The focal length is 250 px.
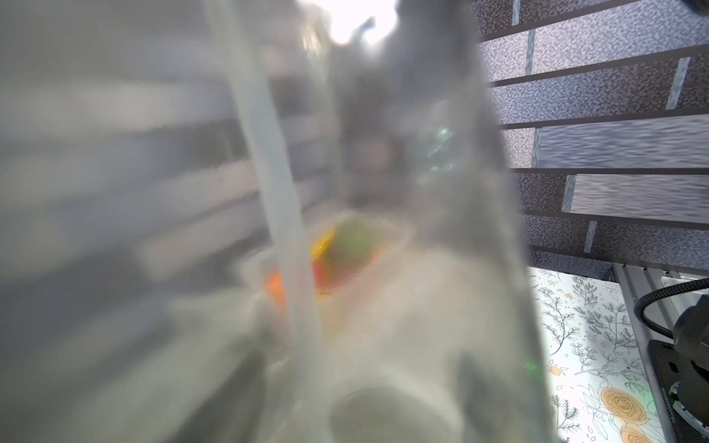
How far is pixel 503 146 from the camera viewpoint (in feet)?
1.816

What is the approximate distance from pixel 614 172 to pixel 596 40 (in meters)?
0.228

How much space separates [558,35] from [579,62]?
0.060m

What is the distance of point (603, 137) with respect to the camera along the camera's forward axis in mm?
469

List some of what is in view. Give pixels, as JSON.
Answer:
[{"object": "pale dip tube", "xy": [276, 192]}, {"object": "bottle", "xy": [421, 268]}]

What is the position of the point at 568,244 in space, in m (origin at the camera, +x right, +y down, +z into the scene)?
(0.475, 0.052, 0.563)

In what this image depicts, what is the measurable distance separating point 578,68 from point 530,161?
17.0 centimetres

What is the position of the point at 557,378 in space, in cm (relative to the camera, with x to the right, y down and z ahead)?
(27.2, 20.3, 33.9)

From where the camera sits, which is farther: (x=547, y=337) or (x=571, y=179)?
(x=571, y=179)

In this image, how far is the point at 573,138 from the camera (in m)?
0.495

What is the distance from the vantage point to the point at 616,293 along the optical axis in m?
0.454

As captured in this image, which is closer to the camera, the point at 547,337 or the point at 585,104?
the point at 547,337

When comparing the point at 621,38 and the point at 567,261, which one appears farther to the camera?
the point at 567,261

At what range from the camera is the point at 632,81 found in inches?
16.78

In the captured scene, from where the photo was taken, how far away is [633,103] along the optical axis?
434 mm

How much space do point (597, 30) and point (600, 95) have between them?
3.96 inches

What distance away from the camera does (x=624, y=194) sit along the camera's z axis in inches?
18.94

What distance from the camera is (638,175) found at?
0.462m
